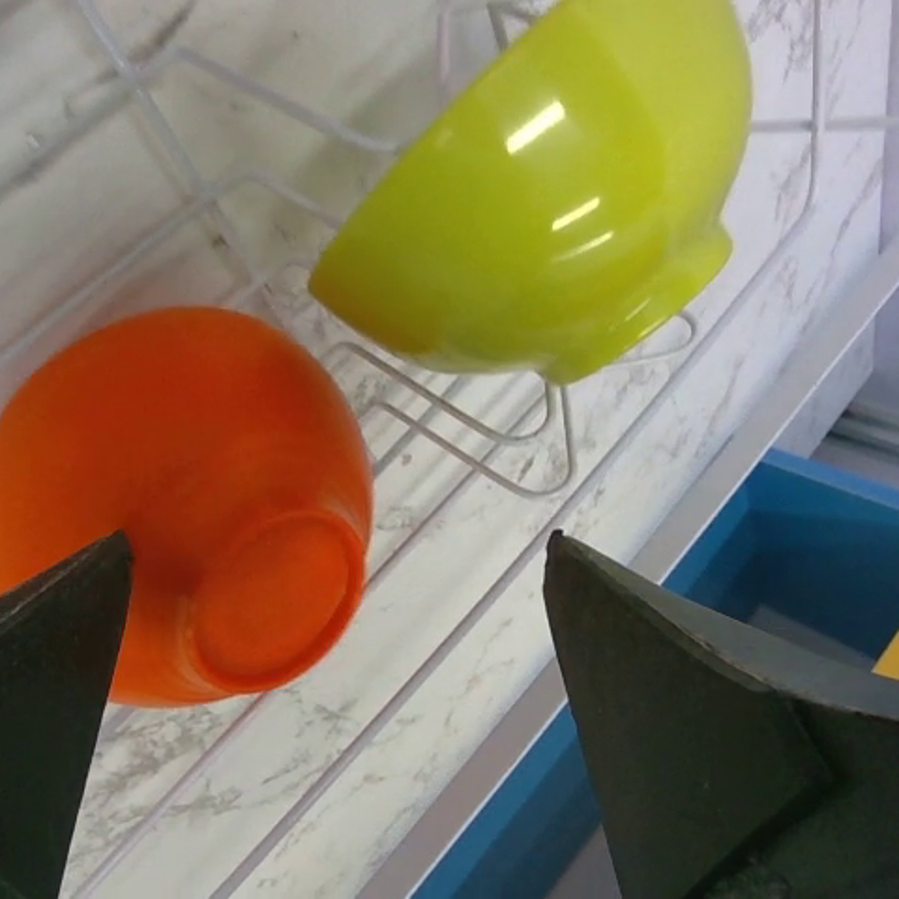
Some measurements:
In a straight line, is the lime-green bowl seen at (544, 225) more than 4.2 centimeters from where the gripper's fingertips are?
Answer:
Yes
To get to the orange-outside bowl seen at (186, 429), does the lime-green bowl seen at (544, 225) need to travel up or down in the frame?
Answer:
Down
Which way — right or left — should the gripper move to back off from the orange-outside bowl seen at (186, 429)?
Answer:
Right
